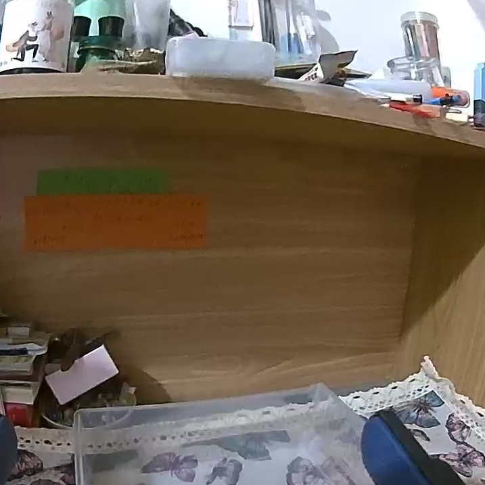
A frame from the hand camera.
(1) Looking at the orange note near (74, 222), how wide is it?
Solution: about 6.1cm
